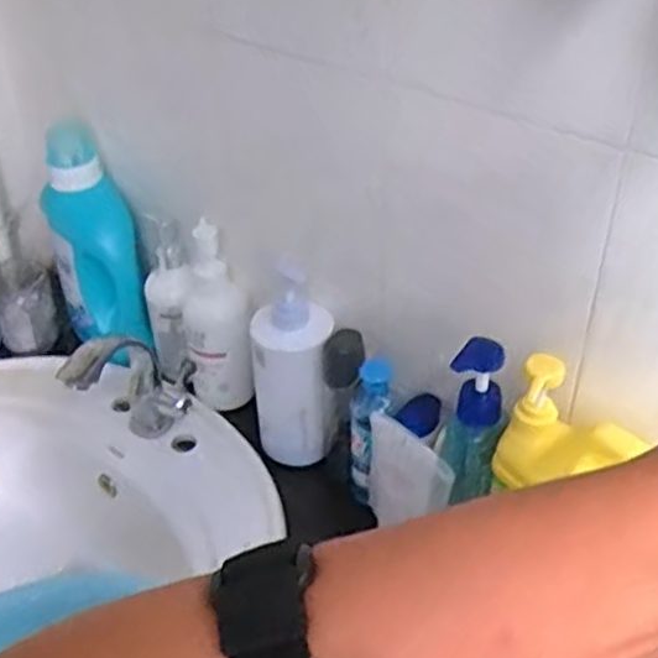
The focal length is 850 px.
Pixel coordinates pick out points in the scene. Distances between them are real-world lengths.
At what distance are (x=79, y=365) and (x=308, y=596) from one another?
64.5 centimetres

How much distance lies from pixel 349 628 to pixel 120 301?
0.85 metres

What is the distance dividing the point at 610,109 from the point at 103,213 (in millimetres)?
609

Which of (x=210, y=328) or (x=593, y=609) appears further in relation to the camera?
(x=210, y=328)

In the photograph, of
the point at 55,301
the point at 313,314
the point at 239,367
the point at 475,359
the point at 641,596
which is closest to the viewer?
the point at 641,596

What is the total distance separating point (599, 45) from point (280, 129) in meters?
0.36

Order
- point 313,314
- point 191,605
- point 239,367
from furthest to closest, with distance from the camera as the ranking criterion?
point 239,367 → point 313,314 → point 191,605

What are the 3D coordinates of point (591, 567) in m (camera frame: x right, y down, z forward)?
(0.059, 0.053, 0.191)

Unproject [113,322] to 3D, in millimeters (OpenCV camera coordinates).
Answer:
(-260, -8, 1019)

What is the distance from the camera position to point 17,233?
110.5 cm

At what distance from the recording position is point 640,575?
18.9cm

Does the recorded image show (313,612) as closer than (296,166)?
Yes

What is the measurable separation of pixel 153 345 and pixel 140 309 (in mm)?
47

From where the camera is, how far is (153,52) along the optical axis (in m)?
1.09

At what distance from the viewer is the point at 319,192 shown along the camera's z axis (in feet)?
2.76

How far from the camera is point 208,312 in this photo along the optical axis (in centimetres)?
88.2

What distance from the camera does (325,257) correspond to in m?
0.86

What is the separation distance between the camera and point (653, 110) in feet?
1.80

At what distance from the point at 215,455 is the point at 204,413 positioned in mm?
49

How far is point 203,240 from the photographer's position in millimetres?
874

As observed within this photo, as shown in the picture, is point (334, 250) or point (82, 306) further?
point (82, 306)

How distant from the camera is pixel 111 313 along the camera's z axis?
101.5 cm

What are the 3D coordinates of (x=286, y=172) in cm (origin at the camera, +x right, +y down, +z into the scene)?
(-4.3, -15.6, 85.8)
